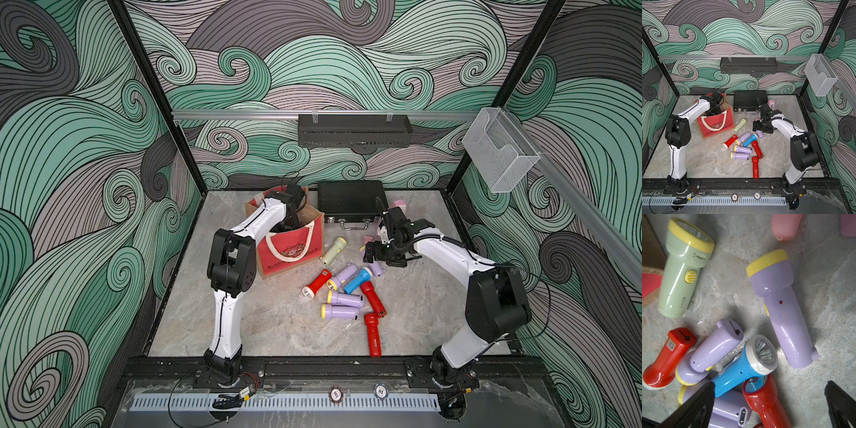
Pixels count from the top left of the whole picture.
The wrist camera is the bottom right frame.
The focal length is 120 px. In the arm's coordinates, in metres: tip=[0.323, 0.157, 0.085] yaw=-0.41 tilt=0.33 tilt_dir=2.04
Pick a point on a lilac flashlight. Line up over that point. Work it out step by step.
Lilac flashlight: at (780, 310)
Spot straight below the gripper: (779, 352)
Gap right in the picture ≈ -0.001 m
Gap up in the picture ≈ 0.050 m
Picture right, in the arm's axes = (cos(yaw), sin(yaw)) = (cos(-0.41), sin(-0.41)) = (0.917, -0.399)
Picture up, in the arm's axes = (-sin(yaw), cos(yaw)) = (0.399, 0.917)
Move = gap right * picture right + gap up * picture up = -0.001 * (0.917, -0.399) + 0.050 * (0.399, 0.917) = (0.019, 0.046) m
Target = tip + move = (0.323, 0.157) + (0.019, 0.046) = (0.342, 0.203) m
Distance to move = sqrt(0.019^2 + 0.046^2) = 0.050 m
Lined up to begin with (within 0.02 m)? 0.050 >= 0.02, so no
